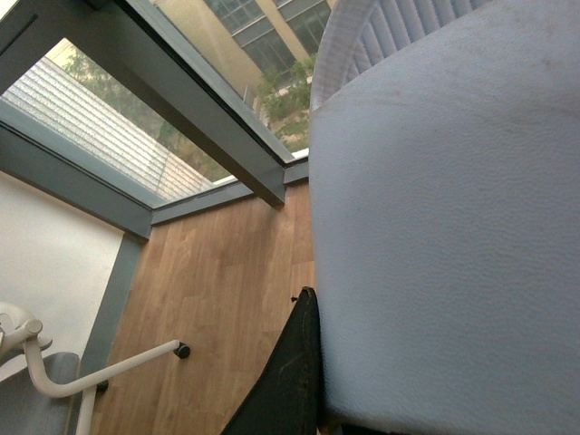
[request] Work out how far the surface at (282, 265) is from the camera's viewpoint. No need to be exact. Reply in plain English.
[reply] In this image, the depth of the surface at (282, 265) is roughly 1144mm.
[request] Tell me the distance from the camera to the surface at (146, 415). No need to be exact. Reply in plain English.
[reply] The distance between the lens and the surface at (146, 415) is 1159mm.
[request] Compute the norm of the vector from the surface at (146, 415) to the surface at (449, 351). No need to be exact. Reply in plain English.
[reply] Straight-line distance, the surface at (146, 415) to the surface at (449, 351): 1344mm.
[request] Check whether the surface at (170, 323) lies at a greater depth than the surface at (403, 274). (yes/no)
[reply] Yes.
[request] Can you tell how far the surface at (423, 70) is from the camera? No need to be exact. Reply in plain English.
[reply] From the viewpoint of this photo, the surface at (423, 70) is 70mm away.
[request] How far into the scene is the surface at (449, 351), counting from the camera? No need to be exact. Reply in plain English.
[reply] In camera coordinates, the surface at (449, 351) has a depth of 63mm.
